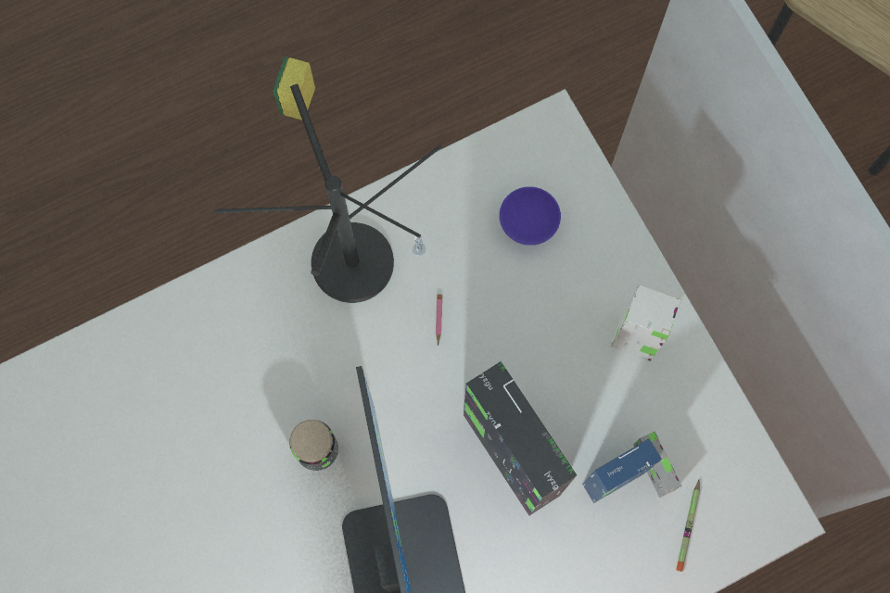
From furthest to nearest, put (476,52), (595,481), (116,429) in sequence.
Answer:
(476,52) > (116,429) > (595,481)

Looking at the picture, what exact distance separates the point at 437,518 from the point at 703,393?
1.570 feet

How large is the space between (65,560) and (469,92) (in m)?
1.668

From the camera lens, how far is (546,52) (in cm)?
327.3

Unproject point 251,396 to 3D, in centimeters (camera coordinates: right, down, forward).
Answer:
(-31.5, 16.2, 209.6)

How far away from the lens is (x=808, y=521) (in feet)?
6.707

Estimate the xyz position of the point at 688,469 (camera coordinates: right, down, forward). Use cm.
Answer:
(39.1, 27.8, 206.5)

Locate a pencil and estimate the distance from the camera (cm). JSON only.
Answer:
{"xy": [438, 317], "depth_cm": 212.0}

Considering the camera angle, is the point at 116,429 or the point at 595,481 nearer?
the point at 595,481

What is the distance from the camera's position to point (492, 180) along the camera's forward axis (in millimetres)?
2191

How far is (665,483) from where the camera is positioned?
6.526 ft

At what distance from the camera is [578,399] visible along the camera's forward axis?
2.094 m

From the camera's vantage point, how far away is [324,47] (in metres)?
3.276

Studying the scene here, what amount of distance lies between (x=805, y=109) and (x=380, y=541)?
92.1 cm

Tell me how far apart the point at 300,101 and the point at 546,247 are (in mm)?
519

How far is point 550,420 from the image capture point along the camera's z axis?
2086 millimetres

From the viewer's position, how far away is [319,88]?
3.247 metres
